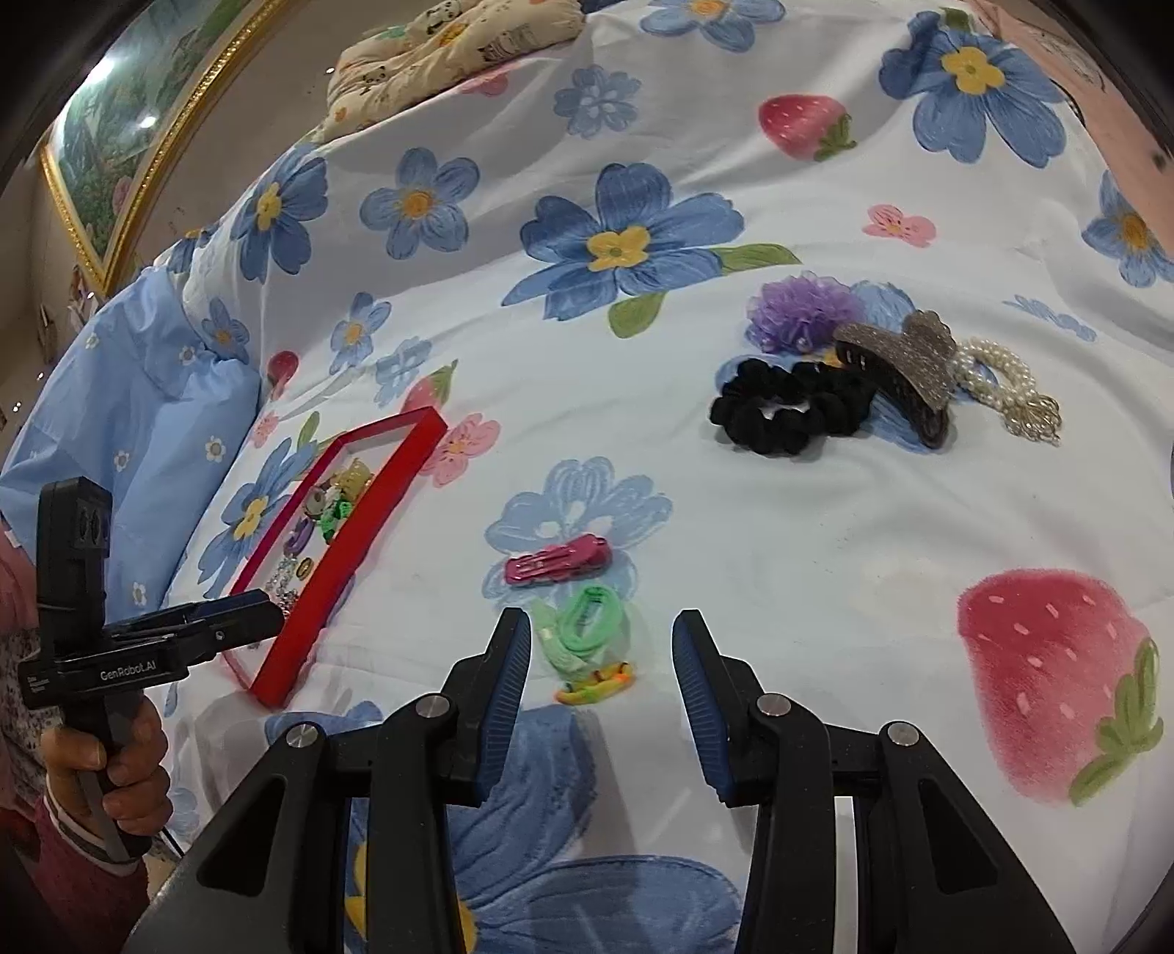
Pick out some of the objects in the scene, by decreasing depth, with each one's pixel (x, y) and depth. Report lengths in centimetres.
purple scrunchie: [800, 314], 25.2 cm
red box: [276, 676], 24.2 cm
glittery hair claw clip: [585, 554], 21.7 cm
black scrunchie: [839, 400], 19.3 cm
glittery hair claw clip: [910, 367], 18.2 cm
green hair tie: [574, 639], 17.8 cm

